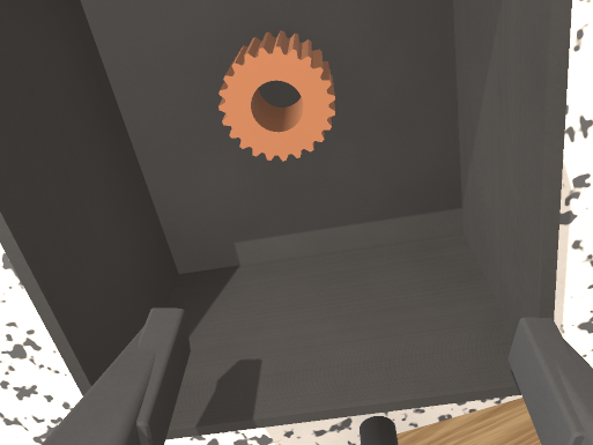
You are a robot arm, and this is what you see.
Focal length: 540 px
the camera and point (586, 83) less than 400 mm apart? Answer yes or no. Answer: yes
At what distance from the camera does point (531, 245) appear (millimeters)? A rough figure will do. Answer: I'd estimate 122 mm.
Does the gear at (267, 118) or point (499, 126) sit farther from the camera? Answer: The gear at (267, 118) lies farther out.
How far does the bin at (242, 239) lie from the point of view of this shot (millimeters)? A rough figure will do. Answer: The camera is 204 mm from the bin at (242, 239).
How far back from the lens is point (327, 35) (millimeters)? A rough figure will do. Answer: Around 167 mm.
